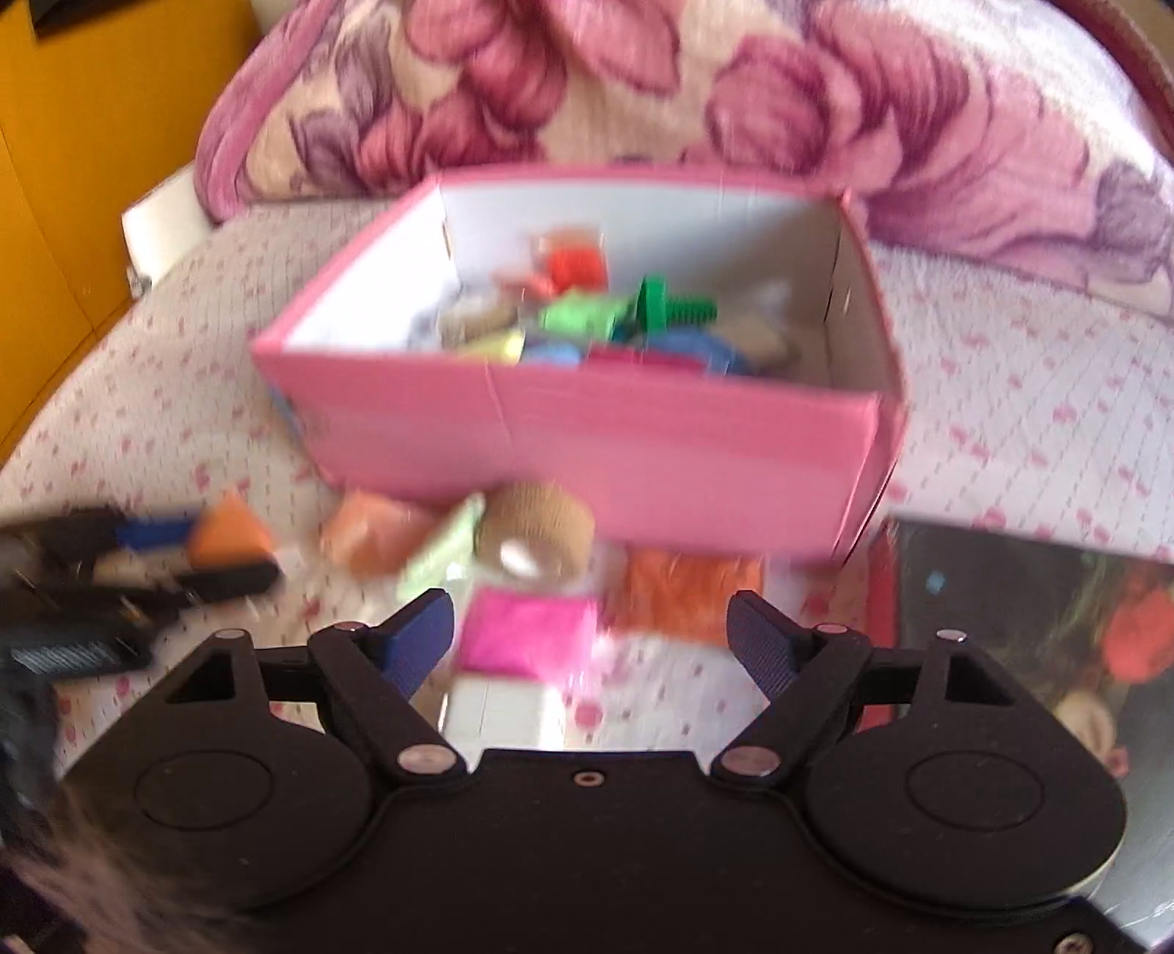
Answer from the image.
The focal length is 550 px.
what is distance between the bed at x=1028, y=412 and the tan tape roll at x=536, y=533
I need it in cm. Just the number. 32.8
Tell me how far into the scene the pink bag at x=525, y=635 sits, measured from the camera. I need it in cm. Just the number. 21.6
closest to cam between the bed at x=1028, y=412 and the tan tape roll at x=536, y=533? tan tape roll
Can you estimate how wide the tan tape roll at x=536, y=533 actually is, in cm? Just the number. 5.1
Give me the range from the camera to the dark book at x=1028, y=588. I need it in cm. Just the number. 17.5
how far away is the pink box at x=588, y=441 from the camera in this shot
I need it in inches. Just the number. 7.9
